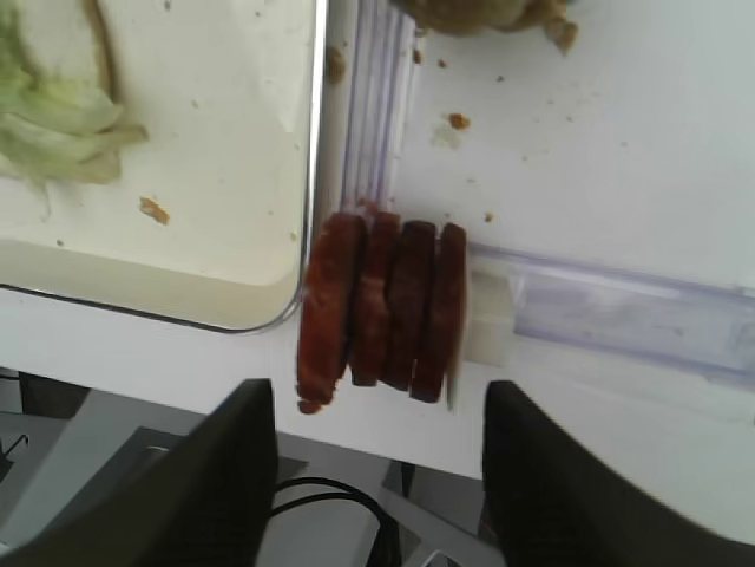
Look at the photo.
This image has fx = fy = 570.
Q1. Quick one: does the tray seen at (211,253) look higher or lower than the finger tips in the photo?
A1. Higher

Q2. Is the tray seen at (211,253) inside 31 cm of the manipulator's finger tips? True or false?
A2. True

